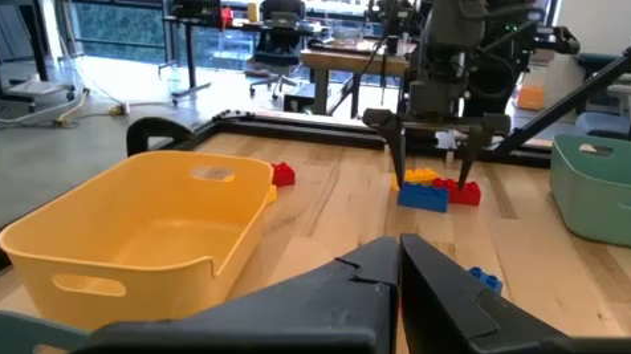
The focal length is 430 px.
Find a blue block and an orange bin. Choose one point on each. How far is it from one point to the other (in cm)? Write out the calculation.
Blue block: at (424, 196), depth ~ 55.4 cm
Orange bin: at (130, 252), depth ~ 40.3 cm
Difference across the image ~ 30.4 cm
Depth difference = 55.4 - 40.3 = 15.1 cm
Total distance = sqrt(difference across the image**2 + depth difference**2) = sqrt(30.4**2 + 15.1**2) = 33.9 cm
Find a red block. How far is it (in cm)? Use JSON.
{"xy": [468, 195], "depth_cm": 57.1}
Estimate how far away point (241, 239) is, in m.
0.350
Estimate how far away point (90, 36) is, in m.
4.574
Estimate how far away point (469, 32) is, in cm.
45.8
